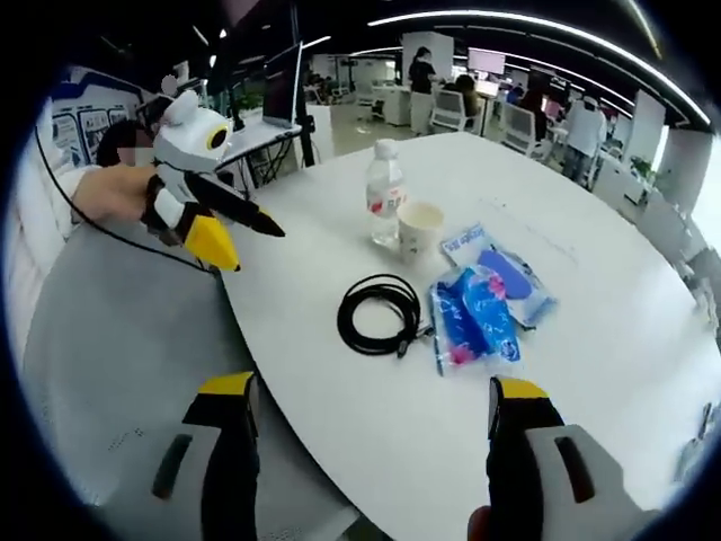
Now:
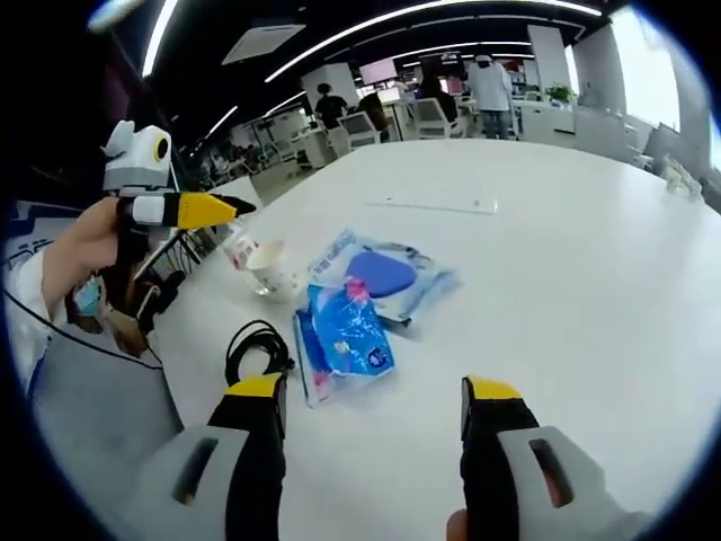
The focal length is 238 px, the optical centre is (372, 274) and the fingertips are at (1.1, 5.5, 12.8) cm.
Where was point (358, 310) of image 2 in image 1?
[499, 305]
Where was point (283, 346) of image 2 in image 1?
[417, 310]
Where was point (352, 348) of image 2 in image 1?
[494, 336]
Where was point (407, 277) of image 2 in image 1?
[527, 290]
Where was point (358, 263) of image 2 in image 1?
[488, 259]
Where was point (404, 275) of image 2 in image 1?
[525, 288]
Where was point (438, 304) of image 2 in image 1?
[543, 322]
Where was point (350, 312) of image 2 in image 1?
[493, 305]
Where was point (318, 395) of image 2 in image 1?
[453, 364]
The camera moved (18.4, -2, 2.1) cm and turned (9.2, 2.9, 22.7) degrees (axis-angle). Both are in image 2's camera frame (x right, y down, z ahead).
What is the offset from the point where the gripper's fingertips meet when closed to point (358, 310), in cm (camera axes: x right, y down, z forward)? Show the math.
Same point in image 1: (499, 305)
Lens distortion: too large to triangulate
Depth by eye ~ 27.2 cm
Right of the camera = (x - centre x) * depth / focal length = (358 - 372) * 27.2 / 238 = -1.6 cm
Down from the camera = (y - centre y) * depth / focal length = (310 - 274) * 27.2 / 238 = 4.1 cm
From the fingertips = (right, down, depth) - fingertips = (-1.6, 4.1, 27.2) - (1.1, 5.5, 12.8) = (-2.7, -1.4, 14.4) cm
Would the fingertips close on that exact spot? no
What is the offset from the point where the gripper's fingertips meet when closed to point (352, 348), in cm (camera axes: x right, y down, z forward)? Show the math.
Same point in image 1: (494, 336)
Lens distortion: too large to triangulate
Depth by eye ~ 23.6 cm
Right of the camera ~ -2.1 cm
Down from the camera ~ 7.7 cm
From the fingertips = (right, down, depth) - fingertips = (-2.1, 7.7, 23.6) - (1.1, 5.5, 12.8) = (-3.2, 2.2, 10.8) cm
Would the fingertips close on that exact spot? no
